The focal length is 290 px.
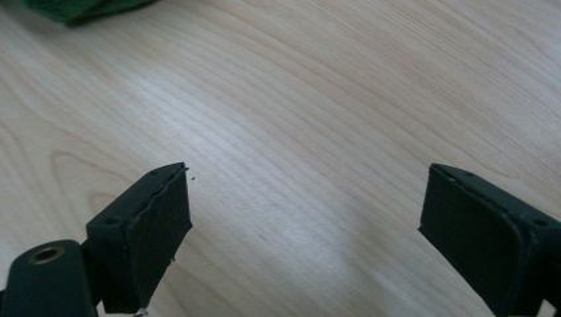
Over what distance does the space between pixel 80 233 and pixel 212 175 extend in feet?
0.187

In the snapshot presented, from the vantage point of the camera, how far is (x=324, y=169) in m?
0.132

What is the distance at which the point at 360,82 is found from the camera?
0.503 ft

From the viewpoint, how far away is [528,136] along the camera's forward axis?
0.482 feet

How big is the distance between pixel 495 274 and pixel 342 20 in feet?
0.496

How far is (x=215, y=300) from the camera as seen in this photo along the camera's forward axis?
4.28 inches

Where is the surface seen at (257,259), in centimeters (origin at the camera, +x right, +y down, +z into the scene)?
(-0.9, 4.1, 11.5)

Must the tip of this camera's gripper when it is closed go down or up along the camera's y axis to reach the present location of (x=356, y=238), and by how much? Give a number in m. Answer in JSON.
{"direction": "down", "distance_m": 0.027}

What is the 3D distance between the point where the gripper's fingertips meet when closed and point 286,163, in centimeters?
2.1

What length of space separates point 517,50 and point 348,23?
102mm

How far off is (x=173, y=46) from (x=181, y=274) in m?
0.116

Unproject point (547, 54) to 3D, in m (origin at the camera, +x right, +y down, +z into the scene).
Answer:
(0.159, -0.062, 0.170)

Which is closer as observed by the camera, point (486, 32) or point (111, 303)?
point (111, 303)

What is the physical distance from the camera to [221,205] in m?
0.123

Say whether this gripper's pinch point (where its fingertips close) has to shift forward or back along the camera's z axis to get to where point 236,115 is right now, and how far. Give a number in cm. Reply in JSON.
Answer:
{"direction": "forward", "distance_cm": 2.8}

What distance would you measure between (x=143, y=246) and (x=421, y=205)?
0.374ft

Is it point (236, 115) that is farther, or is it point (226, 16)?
point (226, 16)

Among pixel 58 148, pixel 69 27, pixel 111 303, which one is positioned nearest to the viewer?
pixel 111 303

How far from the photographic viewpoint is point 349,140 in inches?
5.47

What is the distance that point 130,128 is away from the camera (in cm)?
13.5

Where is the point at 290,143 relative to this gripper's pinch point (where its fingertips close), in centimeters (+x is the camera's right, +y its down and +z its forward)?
(-0.4, -1.4, 2.4)

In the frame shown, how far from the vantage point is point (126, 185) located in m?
0.124

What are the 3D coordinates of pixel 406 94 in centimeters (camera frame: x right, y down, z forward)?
(6.7, -3.4, 15.2)

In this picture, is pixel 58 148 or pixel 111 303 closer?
pixel 111 303

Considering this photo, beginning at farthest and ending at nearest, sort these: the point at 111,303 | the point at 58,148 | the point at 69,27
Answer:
the point at 69,27 → the point at 58,148 → the point at 111,303

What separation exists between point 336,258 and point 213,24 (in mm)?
140

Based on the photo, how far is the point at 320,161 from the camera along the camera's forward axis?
134 mm
